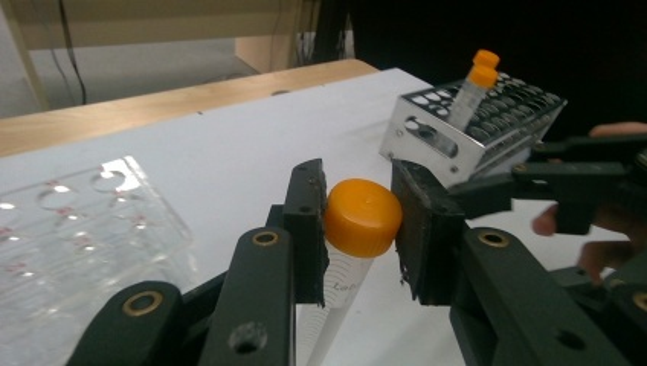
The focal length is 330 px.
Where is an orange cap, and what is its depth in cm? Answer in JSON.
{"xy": [362, 217], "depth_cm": 9.3}
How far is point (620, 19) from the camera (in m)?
0.747
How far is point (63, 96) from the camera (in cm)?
139.1
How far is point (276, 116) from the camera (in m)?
0.411
